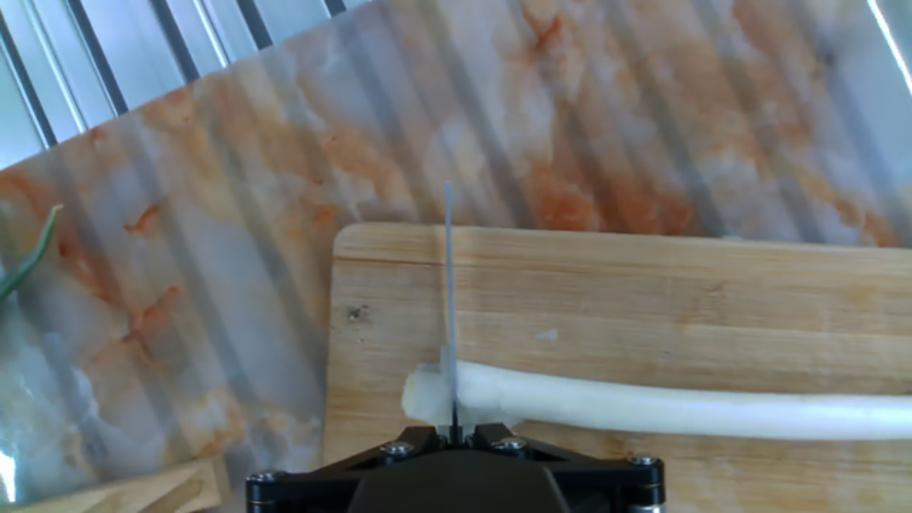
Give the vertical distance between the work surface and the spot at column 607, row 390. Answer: approximately 2.4 cm
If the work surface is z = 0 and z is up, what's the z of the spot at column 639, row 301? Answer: approximately 1.8 cm
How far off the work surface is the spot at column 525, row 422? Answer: approximately 1.5 cm
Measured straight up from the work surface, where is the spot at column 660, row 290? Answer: approximately 1.8 cm
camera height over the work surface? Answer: approximately 31.5 cm
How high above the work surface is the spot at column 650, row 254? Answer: approximately 1.7 cm
